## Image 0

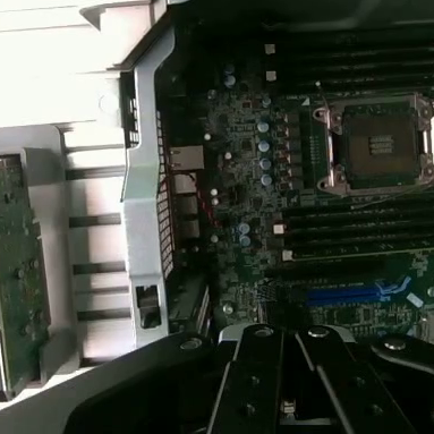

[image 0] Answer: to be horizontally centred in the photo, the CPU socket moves left.
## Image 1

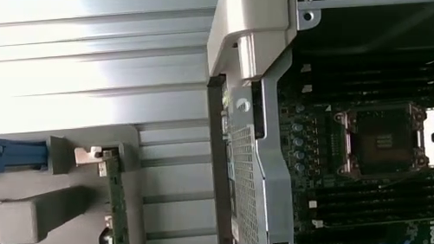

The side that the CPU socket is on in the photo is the right.
